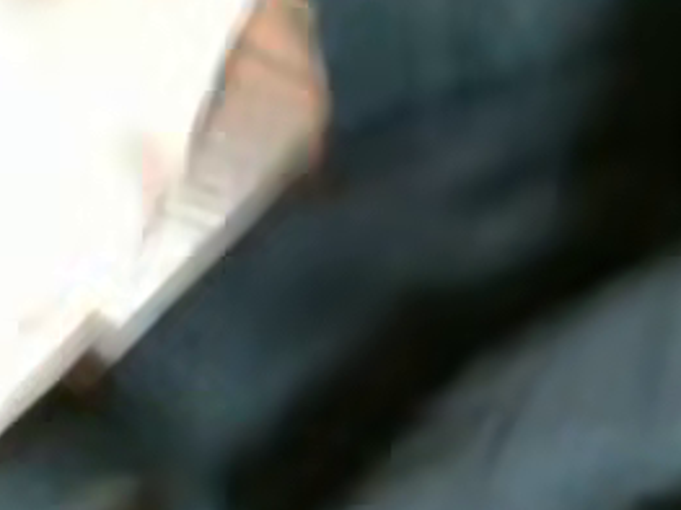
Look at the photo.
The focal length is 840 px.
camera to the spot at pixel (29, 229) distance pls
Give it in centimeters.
14.7 cm.
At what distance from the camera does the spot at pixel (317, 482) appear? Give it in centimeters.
17.5 cm.
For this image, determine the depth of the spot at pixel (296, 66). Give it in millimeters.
153 mm.
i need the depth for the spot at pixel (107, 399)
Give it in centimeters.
18.5 cm.
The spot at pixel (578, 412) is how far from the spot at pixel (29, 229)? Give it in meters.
0.107 m.
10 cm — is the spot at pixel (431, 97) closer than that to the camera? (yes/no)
No.
